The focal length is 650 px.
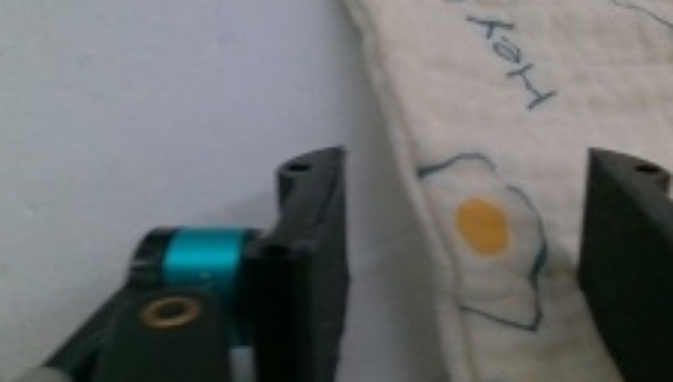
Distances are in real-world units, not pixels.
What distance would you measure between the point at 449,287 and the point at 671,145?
0.059 meters

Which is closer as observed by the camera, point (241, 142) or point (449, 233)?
point (449, 233)

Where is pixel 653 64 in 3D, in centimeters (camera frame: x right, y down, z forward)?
(6.8, -2.7, 13.2)

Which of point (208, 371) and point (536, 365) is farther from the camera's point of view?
point (536, 365)

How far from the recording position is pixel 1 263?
4.20 inches

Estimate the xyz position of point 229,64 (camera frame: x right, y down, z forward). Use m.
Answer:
(-0.021, -0.025, 0.132)

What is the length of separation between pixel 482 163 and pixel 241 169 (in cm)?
4.3

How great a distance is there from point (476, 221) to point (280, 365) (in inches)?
1.50

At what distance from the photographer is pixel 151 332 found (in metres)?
0.068

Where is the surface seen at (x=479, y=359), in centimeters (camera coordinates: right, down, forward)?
(1.9, 2.3, 8.7)

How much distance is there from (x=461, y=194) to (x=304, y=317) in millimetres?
37

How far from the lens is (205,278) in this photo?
0.079 m

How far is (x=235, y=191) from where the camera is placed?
117 millimetres

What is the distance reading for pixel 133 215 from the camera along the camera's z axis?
11.3 centimetres

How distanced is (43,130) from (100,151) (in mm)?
11

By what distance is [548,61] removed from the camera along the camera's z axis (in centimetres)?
13.0

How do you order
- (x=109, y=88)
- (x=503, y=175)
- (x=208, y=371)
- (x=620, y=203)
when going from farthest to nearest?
1. (x=109, y=88)
2. (x=503, y=175)
3. (x=620, y=203)
4. (x=208, y=371)

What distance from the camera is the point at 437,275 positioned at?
97 mm

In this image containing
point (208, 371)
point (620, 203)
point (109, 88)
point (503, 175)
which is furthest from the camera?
point (109, 88)

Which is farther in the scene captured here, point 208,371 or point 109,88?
point 109,88

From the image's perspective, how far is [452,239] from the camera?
95 millimetres

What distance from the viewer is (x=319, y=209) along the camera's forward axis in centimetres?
8.1

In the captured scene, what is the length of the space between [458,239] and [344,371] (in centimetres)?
2.8
